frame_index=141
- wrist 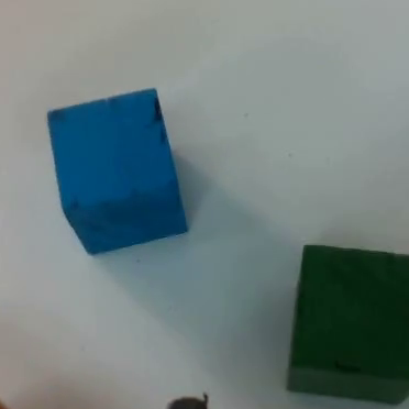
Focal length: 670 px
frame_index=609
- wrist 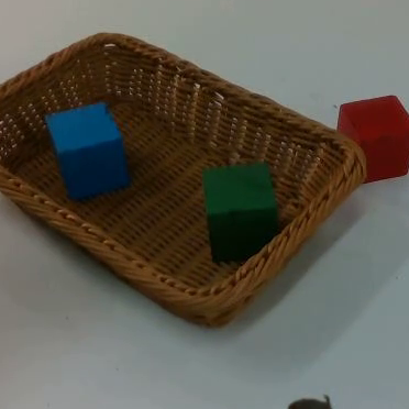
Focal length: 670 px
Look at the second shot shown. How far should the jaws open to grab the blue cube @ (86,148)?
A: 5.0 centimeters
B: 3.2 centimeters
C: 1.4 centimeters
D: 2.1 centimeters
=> A: 5.0 centimeters
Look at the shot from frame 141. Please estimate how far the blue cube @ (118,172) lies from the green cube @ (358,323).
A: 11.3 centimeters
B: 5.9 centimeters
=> A: 11.3 centimeters
